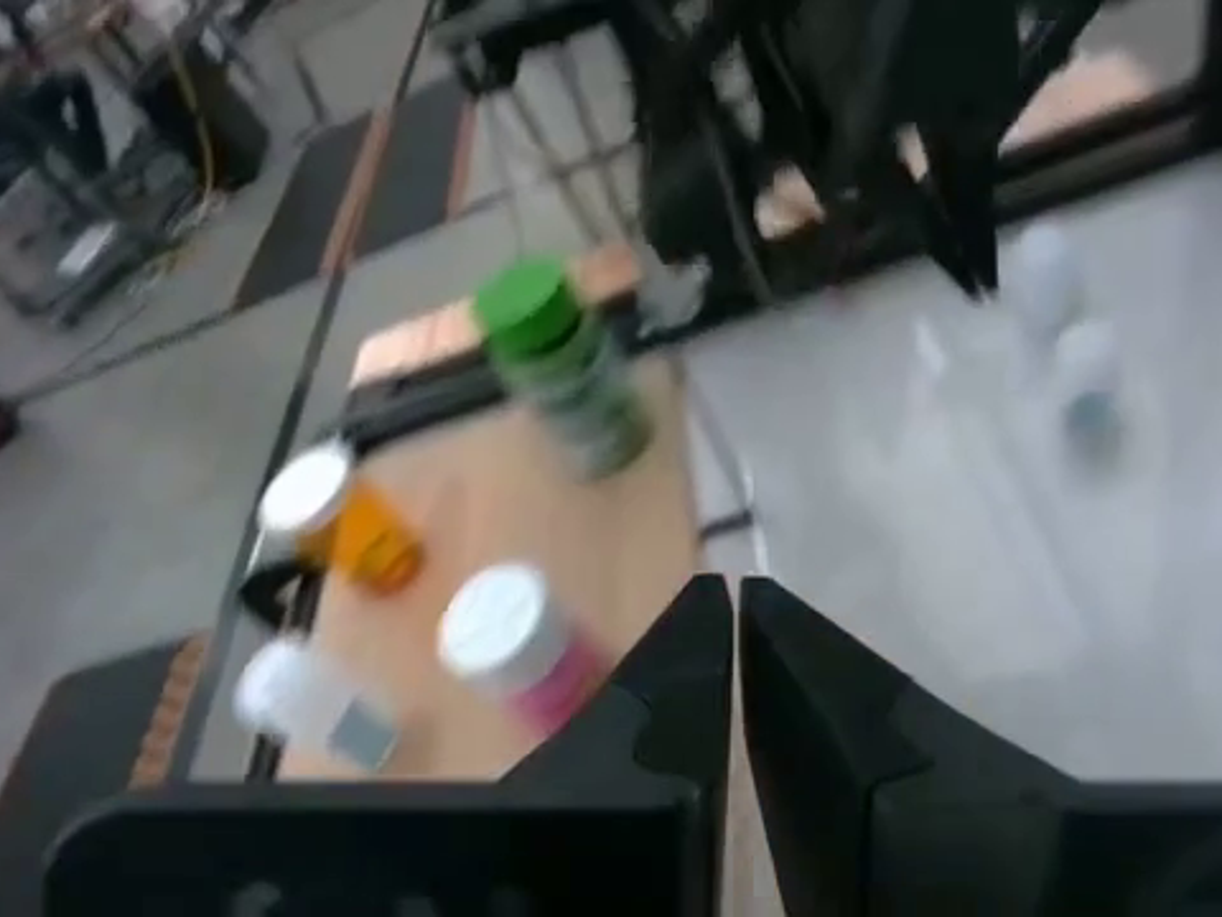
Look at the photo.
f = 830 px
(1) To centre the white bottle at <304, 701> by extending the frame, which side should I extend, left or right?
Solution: left
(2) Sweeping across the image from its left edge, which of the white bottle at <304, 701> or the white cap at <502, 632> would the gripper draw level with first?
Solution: the white bottle
